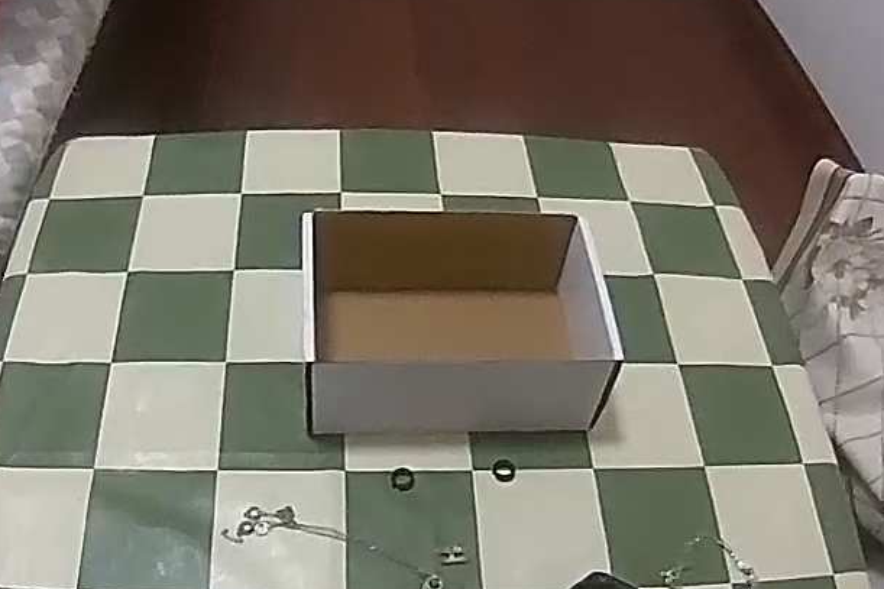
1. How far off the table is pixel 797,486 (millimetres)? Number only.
0
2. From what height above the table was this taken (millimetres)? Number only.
464
